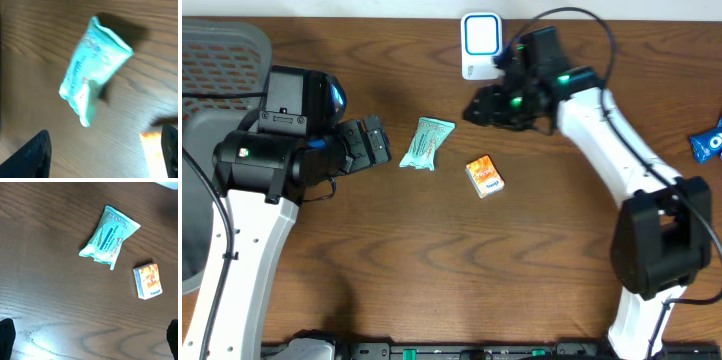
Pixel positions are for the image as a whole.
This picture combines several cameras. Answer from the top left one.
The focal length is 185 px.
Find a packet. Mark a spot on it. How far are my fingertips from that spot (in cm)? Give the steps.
Where the fingertips would meet: at (100, 142), depth: about 9.5 cm
Packet: at (91, 67), depth: about 21.3 cm
Forward = object depth - fingertip depth = 21.3 - 9.5 = 11.8 cm
Right of the fingertips: about -1.1 cm
Down from the fingertips: about -4.4 cm
Straight-line distance = sqrt(forward^2 + right^2 + down^2) = sqrt(11.8^2 + (-1.1)^2 + (-4.4)^2) = 12.6 cm
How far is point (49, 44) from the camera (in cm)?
31.0
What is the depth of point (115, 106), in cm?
24.9
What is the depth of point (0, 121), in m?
0.458
